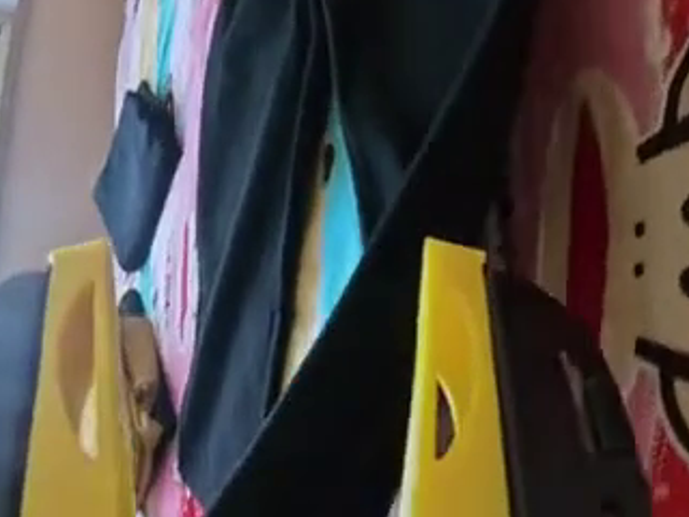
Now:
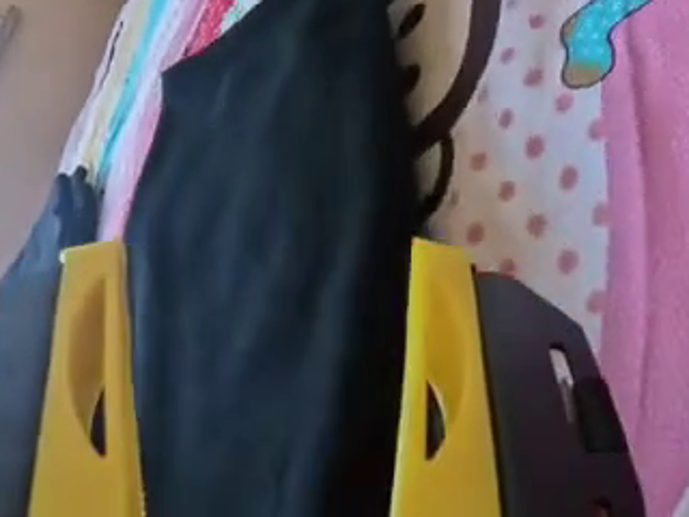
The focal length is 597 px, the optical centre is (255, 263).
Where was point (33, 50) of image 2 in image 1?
out of view
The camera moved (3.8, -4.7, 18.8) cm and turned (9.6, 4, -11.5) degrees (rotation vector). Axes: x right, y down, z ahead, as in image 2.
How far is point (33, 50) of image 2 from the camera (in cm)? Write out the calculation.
Same point in image 1: out of view, so can't triangulate
Estimated depth: about 145.7 cm
